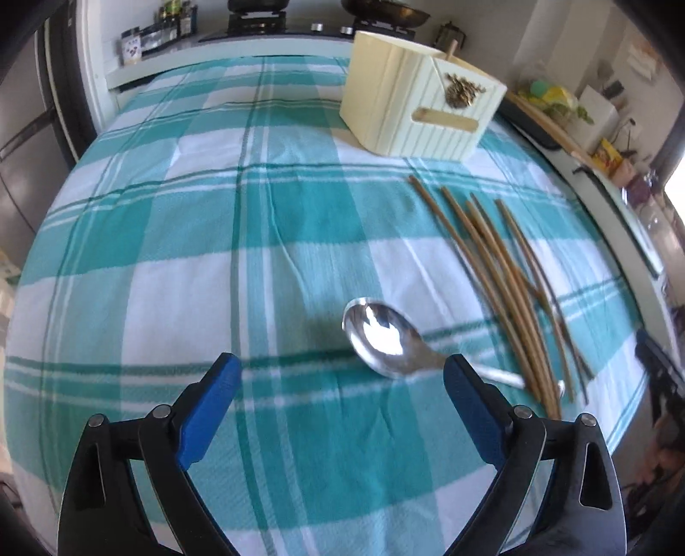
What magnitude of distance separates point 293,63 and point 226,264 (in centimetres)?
53.5

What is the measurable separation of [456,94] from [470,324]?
0.22 m

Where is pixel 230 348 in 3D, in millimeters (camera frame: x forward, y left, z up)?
(137, 62, -37)

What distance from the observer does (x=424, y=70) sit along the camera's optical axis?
170mm

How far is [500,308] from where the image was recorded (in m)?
0.18

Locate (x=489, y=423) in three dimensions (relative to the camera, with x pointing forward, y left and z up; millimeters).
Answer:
(67, -49, -46)

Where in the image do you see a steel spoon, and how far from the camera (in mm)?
(381, 338), 145 mm

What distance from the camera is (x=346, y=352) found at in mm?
149

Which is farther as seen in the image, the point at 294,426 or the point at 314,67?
the point at 314,67

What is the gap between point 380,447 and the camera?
0.12 m

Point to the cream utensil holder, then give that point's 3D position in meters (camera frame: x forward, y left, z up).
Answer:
[411,116], at (0.218, -0.071, 0.166)

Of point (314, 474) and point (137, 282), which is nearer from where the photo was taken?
point (314, 474)

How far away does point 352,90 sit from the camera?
247 mm

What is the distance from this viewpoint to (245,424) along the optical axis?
11.8 centimetres

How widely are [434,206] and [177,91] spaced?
1.556 feet

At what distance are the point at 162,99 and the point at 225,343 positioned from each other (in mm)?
455

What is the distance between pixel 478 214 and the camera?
0.22 m

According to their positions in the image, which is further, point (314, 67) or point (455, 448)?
point (314, 67)

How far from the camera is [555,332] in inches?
7.13
